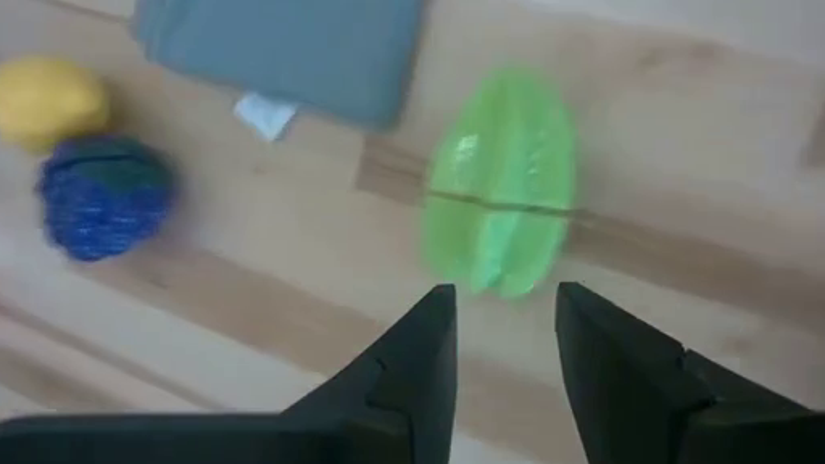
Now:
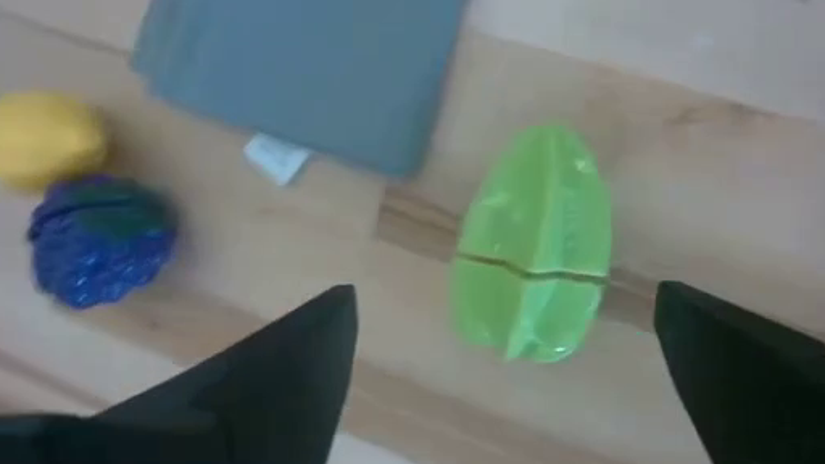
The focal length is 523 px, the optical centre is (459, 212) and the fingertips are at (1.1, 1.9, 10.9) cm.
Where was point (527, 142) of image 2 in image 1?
[492, 84]
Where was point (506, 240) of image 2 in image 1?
[471, 177]
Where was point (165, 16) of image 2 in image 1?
out of view
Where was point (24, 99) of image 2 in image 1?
[30, 61]
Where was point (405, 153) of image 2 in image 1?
[382, 103]
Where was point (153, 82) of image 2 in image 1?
[150, 46]
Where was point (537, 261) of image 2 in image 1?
[498, 194]
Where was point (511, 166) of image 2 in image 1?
[476, 107]
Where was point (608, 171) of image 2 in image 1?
[575, 114]
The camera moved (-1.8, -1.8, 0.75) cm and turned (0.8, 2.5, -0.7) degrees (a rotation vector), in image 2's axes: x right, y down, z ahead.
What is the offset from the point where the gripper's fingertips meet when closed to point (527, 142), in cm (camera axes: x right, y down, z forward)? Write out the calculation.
Match in image 1: (492, 84)
Lens distortion: small
Without the rotation = (492, 84) rotated by (-0.8, -2.5, 0.7) degrees = (471, 92)
Parallax in x = 471 - 527 = -56 px
Pixels from centre = 471 - 459 = 12 px
Depth = (focal length * move right - pixels from centre * move ahead) / parallax = (523 * (-1.8) - 12 * 0.75) / (-56) = (-941.4 - 9) / (-56) = -950.4 / (-56) = 17.0 cm
Right of the camera = (x - centre x) * depth / focal length = (527 - 459) * 17.0 / 523 = 2.2 cm
Down from the camera = (y - centre y) * depth / focal length = (142 - 212) * 17.0 / 523 = -2.3 cm
Offset = (right, down, depth) - fingertips = (2.2, -2.3, 17.0) - (1.1, 1.9, 10.9) = (1.1, -4.2, 6.1) cm
Would the fingertips close on that exact spot? no
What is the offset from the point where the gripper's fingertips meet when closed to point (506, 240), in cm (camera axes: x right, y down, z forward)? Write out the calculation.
Match in image 1: (471, 177)
Lens distortion: small
Without the rotation = (471, 177) rotated by (-0.8, -2.5, 0.7) degrees = (449, 184)
Parallax in x = 449 - 506 = -57 px
Pixels from centre = 449 - 459 = -10 px
Depth = (focal length * move right - pixels from centre * move ahead) / parallax = (523 * (-1.8) - (-10) * 0.75) / (-57) = (-941.4 - (-7.5)) / (-57) = -933.9 / (-57) = 16.4 cm
Right of the camera = (x - centre x) * depth / focal length = (506 - 459) * 16.4 / 523 = 1.5 cm
Down from the camera = (y - centre y) * depth / focal length = (240 - 212) * 16.4 / 523 = 0.9 cm
Offset = (right, down, depth) - fingertips = (1.5, 0.9, 16.4) - (1.1, 1.9, 10.9) = (0.4, -1.0, 5.5) cm
Would the fingertips close on that exact spot? no
